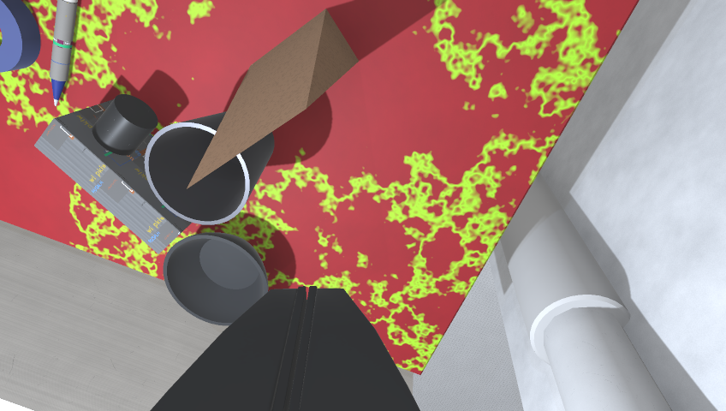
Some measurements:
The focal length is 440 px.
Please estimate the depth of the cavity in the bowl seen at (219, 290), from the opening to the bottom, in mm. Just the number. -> 32
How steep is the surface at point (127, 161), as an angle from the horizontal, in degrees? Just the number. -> 90
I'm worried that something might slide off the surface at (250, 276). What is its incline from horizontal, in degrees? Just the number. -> 0
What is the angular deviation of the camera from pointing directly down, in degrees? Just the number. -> 26
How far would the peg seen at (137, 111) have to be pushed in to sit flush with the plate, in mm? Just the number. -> 34
